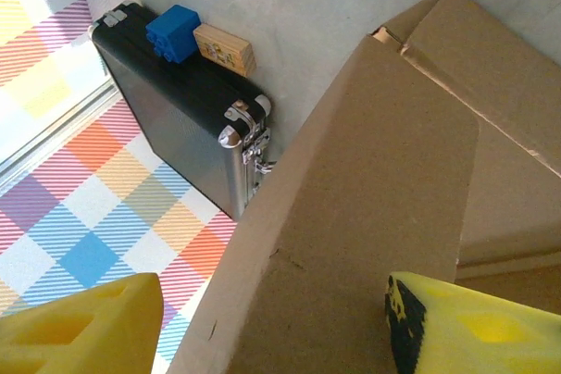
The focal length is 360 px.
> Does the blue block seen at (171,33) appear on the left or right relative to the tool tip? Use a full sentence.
With respect to the fingers, the blue block seen at (171,33) is located on the left.
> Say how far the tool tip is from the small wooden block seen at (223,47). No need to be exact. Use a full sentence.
Measured at the fingertips, my distance to the small wooden block seen at (223,47) is 26 centimetres.
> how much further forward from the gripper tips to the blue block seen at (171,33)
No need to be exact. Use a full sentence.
Along where the gripper points, the separation between its tips and the blue block seen at (171,33) is 26 centimetres.
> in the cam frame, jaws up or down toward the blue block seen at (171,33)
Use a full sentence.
To point straight at the blue block seen at (171,33), the robot's hand shifts in its camera picture up.
